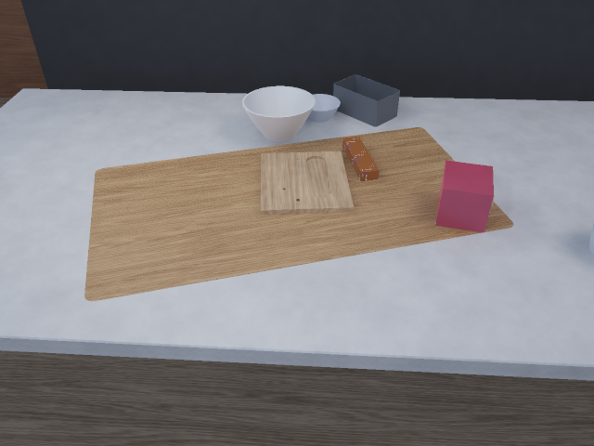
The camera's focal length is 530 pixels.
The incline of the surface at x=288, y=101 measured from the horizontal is 61 deg.
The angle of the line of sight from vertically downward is 52 deg.
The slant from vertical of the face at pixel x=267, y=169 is 90 deg.
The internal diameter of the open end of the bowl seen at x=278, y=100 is 137 millimeters.
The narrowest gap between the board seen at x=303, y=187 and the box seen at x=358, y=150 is 11 millimeters.
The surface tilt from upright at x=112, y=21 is 0 deg.
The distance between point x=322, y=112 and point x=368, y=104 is 99 millimeters.
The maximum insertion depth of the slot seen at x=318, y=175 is 5 millimeters.
